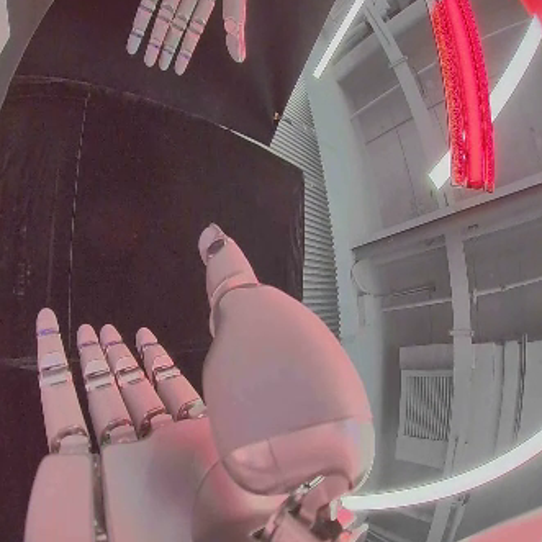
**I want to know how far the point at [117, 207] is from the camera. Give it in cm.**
I'd say 60.2 centimetres.

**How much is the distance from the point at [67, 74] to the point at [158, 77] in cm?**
Somewhere around 36.1 centimetres.

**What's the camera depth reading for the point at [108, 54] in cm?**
52.8 centimetres, roughly.

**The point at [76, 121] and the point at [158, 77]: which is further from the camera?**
My answer is the point at [158, 77].

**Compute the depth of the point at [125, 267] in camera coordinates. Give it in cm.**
It's 59.6 centimetres away.

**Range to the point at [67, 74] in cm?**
Roughly 45.9 centimetres from the viewpoint.

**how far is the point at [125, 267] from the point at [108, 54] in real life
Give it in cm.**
I get 67.8 centimetres.

